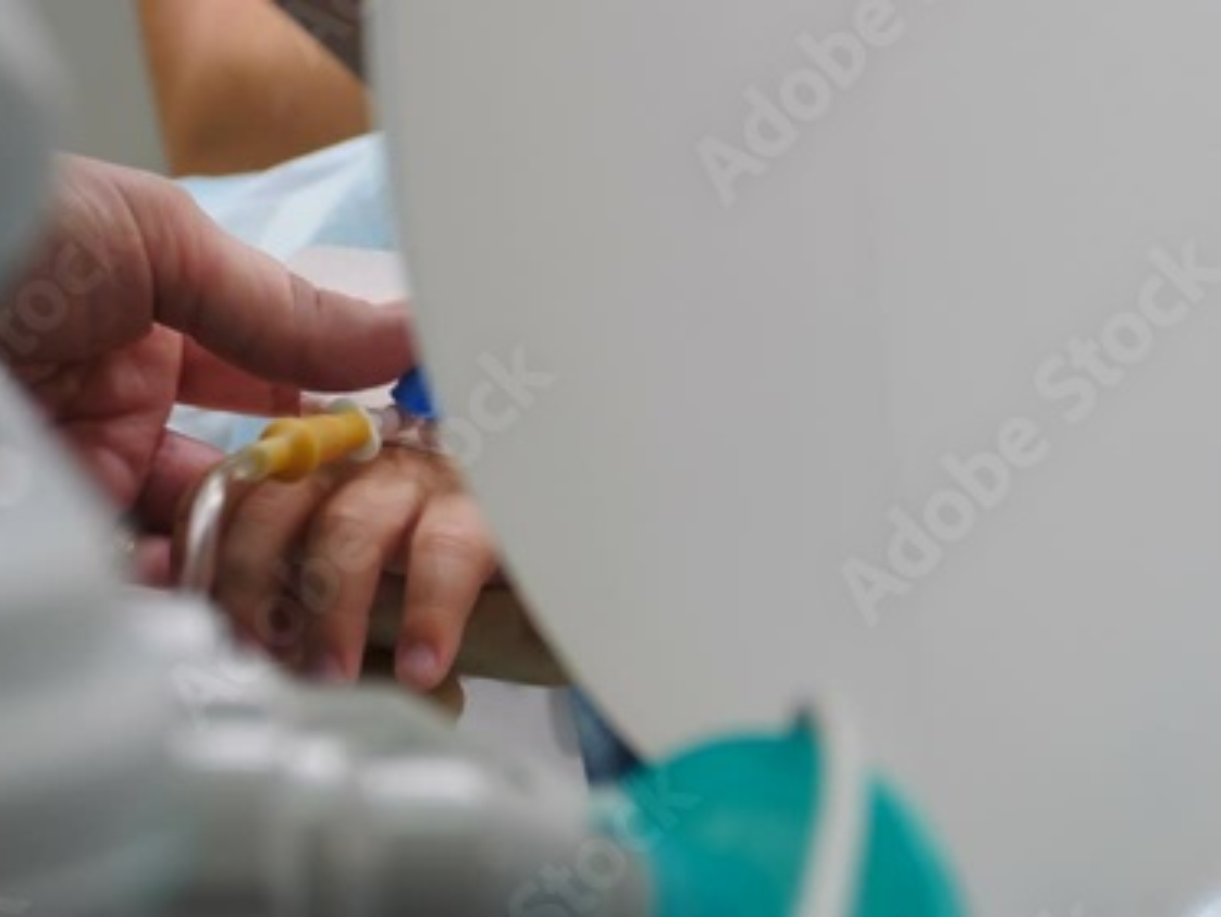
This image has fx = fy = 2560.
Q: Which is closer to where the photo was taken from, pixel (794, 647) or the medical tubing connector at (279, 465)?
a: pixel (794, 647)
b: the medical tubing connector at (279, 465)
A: a
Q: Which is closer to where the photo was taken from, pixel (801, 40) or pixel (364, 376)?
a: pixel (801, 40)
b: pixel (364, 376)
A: a
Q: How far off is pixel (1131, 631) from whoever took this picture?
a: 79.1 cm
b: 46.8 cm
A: b
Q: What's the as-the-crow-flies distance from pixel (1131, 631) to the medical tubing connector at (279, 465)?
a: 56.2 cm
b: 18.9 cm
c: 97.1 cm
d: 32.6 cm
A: b
